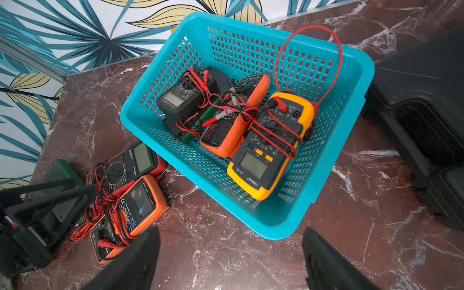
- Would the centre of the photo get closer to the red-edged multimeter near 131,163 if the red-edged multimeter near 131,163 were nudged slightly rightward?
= yes
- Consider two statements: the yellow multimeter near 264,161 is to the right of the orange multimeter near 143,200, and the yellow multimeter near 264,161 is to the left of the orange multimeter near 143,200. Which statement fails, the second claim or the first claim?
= the second claim
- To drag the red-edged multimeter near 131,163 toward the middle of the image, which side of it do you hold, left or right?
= right
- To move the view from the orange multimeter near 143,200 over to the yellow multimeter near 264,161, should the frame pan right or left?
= right
